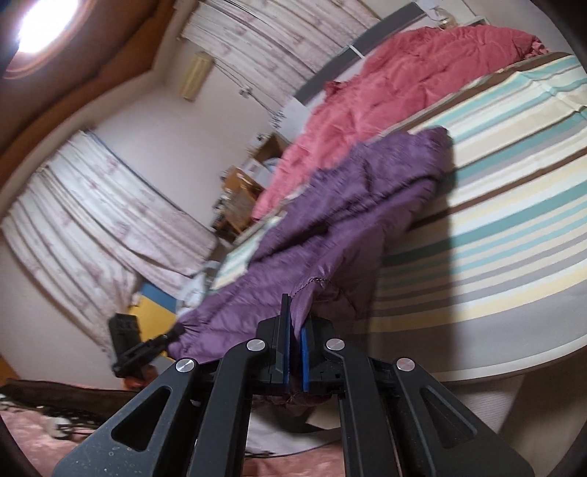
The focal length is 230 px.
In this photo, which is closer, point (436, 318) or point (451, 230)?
point (436, 318)

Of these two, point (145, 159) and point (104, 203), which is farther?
point (145, 159)

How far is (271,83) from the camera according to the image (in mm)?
2207

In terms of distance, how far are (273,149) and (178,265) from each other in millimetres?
1991

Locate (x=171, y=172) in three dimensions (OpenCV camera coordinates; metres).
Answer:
(-1.458, -0.875, 2.306)

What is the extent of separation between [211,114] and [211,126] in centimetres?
21.7

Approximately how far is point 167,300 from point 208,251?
737 millimetres

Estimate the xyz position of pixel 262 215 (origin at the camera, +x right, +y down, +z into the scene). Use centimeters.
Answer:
(-16.6, -15.9, 116.9)

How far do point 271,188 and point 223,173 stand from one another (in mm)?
1779

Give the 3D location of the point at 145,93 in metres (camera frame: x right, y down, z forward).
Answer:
(-2.169, -2.243, 2.191)

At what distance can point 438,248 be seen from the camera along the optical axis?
0.760 feet

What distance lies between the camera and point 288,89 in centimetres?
223.9

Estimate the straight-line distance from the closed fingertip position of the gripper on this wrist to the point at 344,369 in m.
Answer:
0.066

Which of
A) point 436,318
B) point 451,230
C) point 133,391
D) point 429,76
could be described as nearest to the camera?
point 436,318

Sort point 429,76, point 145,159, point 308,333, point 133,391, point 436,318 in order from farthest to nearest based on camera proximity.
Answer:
point 145,159 > point 429,76 > point 133,391 > point 436,318 > point 308,333

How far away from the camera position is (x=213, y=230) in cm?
248.4

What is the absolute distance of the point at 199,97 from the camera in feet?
8.491

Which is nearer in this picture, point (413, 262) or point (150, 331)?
point (413, 262)

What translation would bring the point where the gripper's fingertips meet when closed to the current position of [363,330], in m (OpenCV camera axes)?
(0.083, 0.065, 0.120)

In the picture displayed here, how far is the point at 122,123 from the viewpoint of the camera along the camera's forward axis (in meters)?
1.934

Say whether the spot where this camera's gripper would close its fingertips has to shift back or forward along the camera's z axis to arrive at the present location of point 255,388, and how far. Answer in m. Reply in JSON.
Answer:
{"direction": "back", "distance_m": 0.064}

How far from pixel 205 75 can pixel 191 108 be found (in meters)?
0.580

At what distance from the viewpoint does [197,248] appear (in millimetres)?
2226

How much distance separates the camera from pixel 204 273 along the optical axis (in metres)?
1.756

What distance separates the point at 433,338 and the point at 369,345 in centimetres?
7.6

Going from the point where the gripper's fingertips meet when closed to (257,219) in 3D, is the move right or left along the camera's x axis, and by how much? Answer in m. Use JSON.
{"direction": "left", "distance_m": 0.199}

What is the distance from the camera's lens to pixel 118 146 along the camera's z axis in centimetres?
187.8
